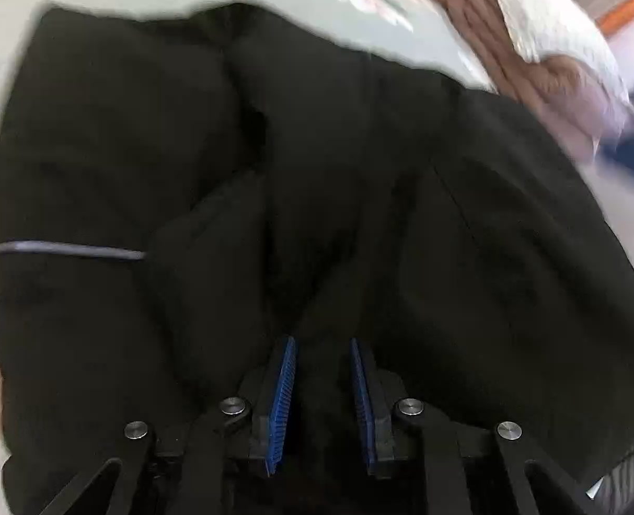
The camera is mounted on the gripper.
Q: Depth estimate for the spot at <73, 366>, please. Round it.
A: 4 inches
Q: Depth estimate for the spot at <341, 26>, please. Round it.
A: 14 inches
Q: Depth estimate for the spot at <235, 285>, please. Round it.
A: 4 inches
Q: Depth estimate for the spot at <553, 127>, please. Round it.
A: 23 inches
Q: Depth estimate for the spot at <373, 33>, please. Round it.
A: 15 inches
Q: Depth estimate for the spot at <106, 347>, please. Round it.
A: 4 inches
